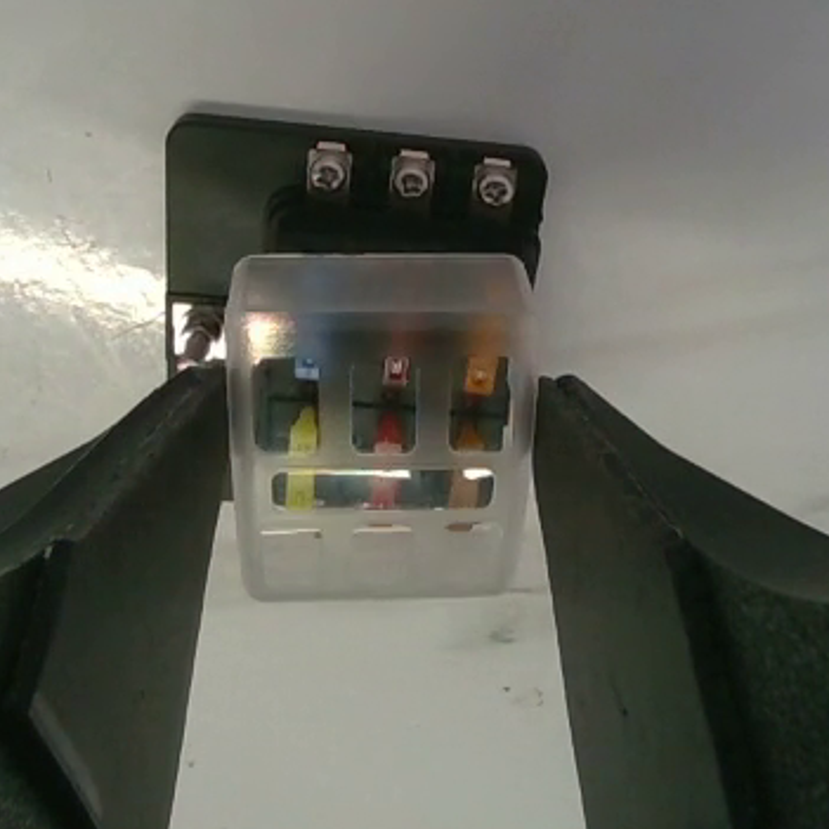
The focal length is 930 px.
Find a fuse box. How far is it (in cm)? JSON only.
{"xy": [379, 367], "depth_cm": 14.6}
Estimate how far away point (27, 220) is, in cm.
18.1
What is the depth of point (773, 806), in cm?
6.4
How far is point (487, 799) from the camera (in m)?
0.26
